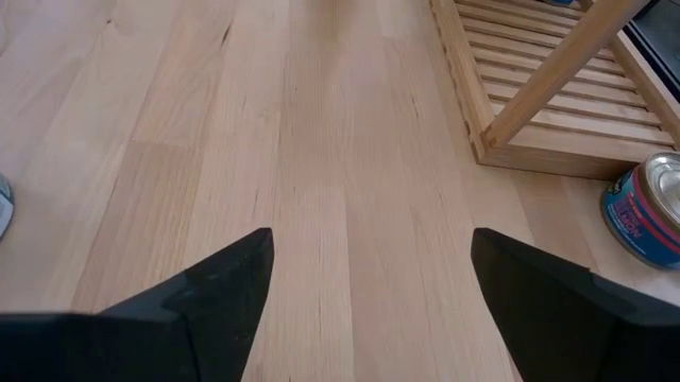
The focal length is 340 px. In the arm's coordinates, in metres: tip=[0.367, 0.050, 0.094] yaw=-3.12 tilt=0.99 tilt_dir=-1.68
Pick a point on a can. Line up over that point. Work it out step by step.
Can: at (641, 200)
Going straight down, the gripper lands at: (326, 324)
Gap right in the picture ≈ 0.221 m
Gap up in the picture ≈ 0.089 m
Picture right, in the arm's axes = (cos(yaw), sin(yaw)) = (cos(-3.12), sin(-3.12)) = (-1.000, -0.022)
Picture up, in the arm's axes = (-sin(yaw), cos(yaw)) = (0.022, -1.000)
Move = gap right × picture right + gap up × picture up = 0.221 × (-1.000, -0.022) + 0.089 × (0.022, -1.000) = (-0.219, -0.094) m
Target = tip + move = (0.367, 0.050) + (-0.219, -0.094) = (0.148, -0.044) m
Length of the move = √((-0.219)² + (-0.094)²) = 0.238 m
Lined up before moving (within 0.02 m)? 0.238 ≥ 0.02, so no
